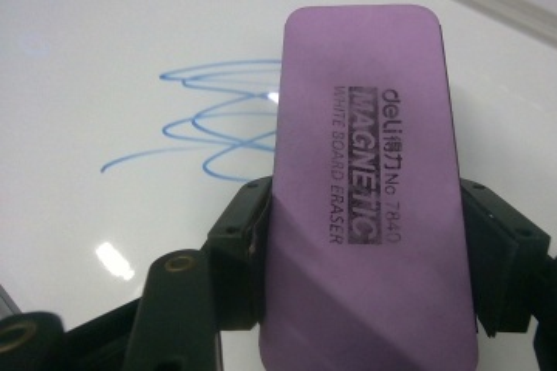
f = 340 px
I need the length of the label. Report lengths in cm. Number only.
4.3

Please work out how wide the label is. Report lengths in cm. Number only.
1.8

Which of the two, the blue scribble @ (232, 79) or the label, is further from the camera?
blue scribble

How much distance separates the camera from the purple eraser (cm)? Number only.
7.7

